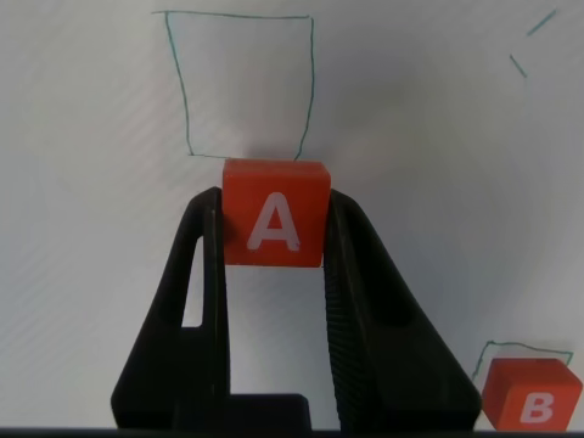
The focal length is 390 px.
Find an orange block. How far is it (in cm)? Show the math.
Pixel: (274, 190)
Edge pixels: (273, 265), (277, 161)
Apparent size = sqrt((277 - 273)**2 + (265 - 161)**2) = 104 px
Real size ~ 3.0 cm
Distance from the camera = focal length * real size / apparent size = 390 * 3.0 / 104 = 11.2 cm
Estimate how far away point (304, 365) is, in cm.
18.5
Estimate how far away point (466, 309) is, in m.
0.169
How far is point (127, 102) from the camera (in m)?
0.141
